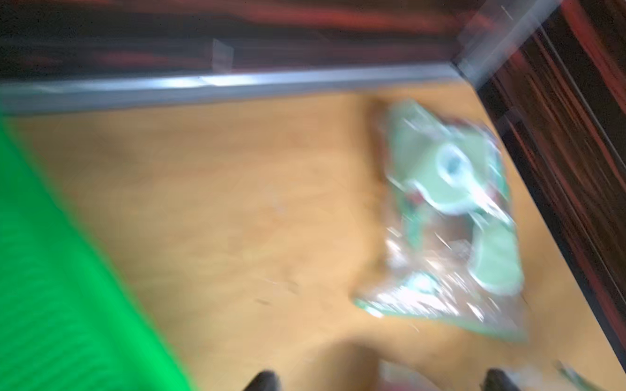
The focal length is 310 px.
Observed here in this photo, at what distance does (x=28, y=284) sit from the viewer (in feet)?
1.03

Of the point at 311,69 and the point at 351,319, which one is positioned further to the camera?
the point at 311,69

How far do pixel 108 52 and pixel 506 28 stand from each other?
61.6 centimetres

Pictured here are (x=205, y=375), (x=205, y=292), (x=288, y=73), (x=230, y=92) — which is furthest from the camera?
(x=288, y=73)

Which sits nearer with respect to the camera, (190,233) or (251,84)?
(190,233)

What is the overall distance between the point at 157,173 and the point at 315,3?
27.1 cm

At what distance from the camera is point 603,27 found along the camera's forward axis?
421 millimetres

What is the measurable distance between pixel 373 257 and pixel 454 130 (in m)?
0.19

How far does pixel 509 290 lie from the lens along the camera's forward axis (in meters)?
0.39

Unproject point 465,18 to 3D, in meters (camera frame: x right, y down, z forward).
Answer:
(0.277, -0.300, 0.539)

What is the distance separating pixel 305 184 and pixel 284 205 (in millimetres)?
42

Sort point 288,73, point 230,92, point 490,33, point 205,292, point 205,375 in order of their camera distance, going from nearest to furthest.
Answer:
point 205,375, point 205,292, point 230,92, point 288,73, point 490,33

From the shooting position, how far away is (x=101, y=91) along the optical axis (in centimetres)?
41.2

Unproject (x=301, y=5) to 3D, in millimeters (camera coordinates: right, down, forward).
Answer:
(-10, -222, 412)

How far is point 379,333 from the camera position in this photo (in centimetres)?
37.7

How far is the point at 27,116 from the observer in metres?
0.38

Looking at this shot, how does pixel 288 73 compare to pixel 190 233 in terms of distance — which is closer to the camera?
pixel 190 233

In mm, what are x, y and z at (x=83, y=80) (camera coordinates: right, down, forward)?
(-248, -119, 413)

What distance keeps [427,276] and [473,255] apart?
0.07 metres

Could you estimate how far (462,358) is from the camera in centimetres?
38.9

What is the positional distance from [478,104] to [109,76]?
0.60m

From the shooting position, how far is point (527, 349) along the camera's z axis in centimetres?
41.9

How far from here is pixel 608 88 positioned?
0.43m
